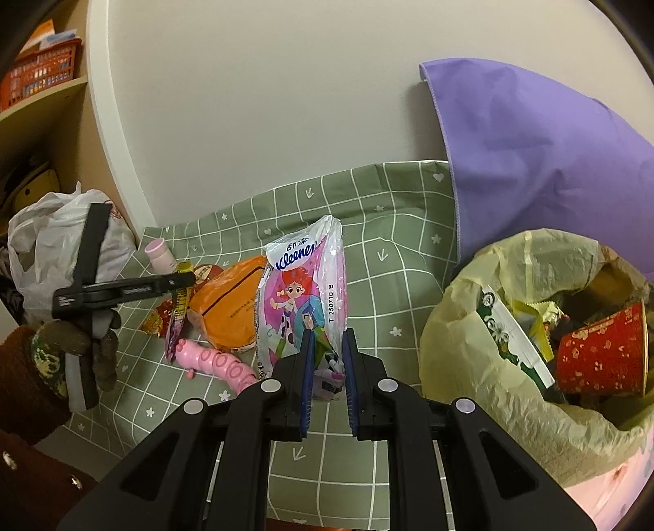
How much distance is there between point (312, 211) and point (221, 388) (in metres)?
0.274

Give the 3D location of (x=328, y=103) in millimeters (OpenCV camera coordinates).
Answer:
(2, -250, 308)

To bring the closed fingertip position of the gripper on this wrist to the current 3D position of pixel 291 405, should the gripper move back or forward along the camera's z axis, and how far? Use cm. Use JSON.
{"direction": "back", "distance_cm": 5.5}

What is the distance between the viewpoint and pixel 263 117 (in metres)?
0.331

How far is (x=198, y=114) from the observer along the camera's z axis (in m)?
0.330

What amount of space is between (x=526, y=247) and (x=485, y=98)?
19.6cm

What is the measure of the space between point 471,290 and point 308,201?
268 mm

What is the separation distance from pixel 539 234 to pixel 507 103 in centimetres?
17.4

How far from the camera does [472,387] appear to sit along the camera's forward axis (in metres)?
0.118

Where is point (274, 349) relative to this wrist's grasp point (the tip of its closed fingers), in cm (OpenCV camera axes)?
(-3.0, 0.7, 0.8)

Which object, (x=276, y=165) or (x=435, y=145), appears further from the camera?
(x=276, y=165)

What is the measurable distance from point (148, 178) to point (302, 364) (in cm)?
55.6

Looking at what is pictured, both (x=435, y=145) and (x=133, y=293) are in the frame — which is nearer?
(x=133, y=293)

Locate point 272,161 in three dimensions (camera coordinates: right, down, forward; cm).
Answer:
(-9.0, -18.6, 38.0)

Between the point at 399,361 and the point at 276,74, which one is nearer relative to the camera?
the point at 399,361

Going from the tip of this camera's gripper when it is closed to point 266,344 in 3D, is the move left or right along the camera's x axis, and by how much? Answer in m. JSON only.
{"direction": "left", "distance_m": 0.036}

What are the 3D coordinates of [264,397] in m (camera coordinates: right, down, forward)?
(-0.020, 0.040, 0.073)

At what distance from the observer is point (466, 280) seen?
17.6cm

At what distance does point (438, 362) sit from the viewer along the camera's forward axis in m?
0.162

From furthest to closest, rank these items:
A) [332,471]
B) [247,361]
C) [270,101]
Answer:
1. [270,101]
2. [247,361]
3. [332,471]

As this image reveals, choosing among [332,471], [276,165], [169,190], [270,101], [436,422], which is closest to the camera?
[436,422]

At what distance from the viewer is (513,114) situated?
0.195 meters

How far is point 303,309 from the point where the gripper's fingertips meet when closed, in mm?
22

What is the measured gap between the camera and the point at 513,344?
0.419 ft

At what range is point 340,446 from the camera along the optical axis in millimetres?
189

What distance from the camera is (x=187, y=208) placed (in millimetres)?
460

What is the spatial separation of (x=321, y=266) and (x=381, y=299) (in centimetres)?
18.5
